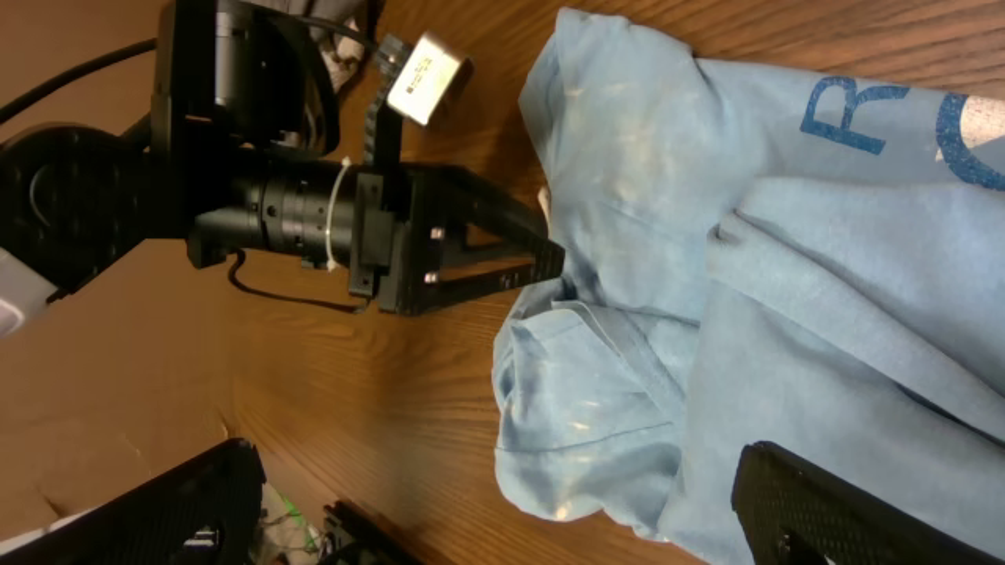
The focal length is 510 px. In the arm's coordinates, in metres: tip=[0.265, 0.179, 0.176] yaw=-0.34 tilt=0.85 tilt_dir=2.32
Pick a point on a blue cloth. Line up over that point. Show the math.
Blue cloth: pixel (773, 306)
Going straight down, the gripper lands at: (762, 355)
Offset right in the picture ≈ 0.003 m
Offset up in the picture ≈ 0.019 m
Picture right, in the arm's axes = (cos(yaw), sin(yaw)) = (cos(-0.34), sin(-0.34)) = (0.943, -0.333)
Picture up, in the arm's axes = (-sin(yaw), cos(yaw)) = (0.333, 0.943)
Move = offset right × picture right + offset up × picture up = 0.003 × (0.943, -0.333) + 0.019 × (0.333, 0.943) = (0.009, 0.017) m
Goal = tip + move = (0.265, 0.179) + (0.009, 0.017) = (0.274, 0.196) m
Length of the move = √(0.009² + 0.017²) = 0.019 m
Lined up before the move (within 0.02 m)? 0.019 < 0.02, so yes
